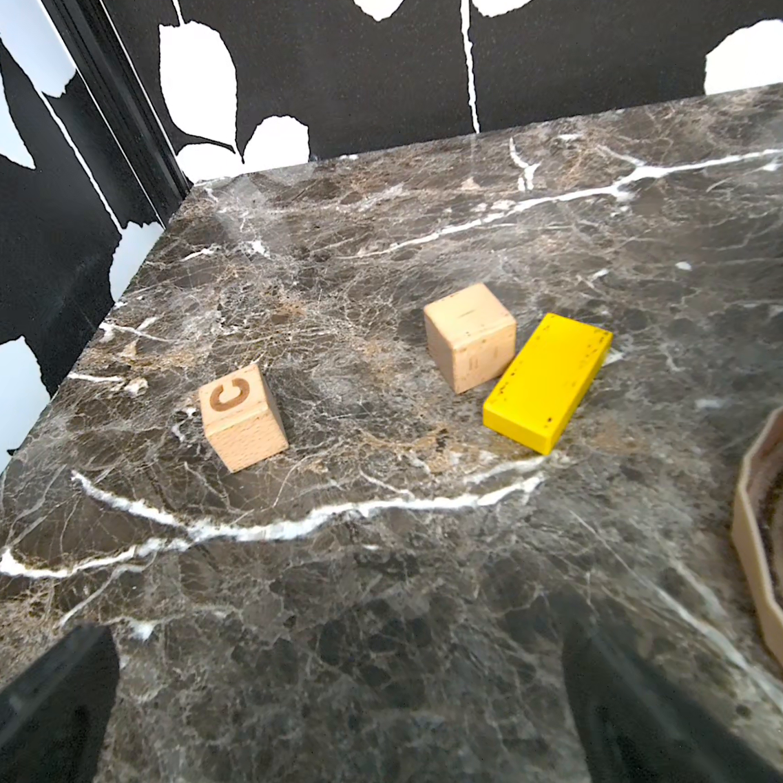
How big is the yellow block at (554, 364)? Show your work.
Real span ≈ 5.9 cm
Endpoints: (511, 438), (579, 322)
Apparent span = √((579 - 511)² + (438 - 322)²) = 134 px
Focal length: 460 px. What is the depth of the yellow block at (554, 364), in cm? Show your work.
Depth = focal length × real span / apparent span = 460 × 5.9 / 134 = 20.3 cm
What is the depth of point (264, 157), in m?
0.436
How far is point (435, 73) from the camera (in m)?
0.364
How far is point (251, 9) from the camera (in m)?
0.356
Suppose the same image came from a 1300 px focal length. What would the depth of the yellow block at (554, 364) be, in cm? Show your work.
Depth = focal length × real span / apparent span = 1300 × 5.9 / 134 = 57.2 cm
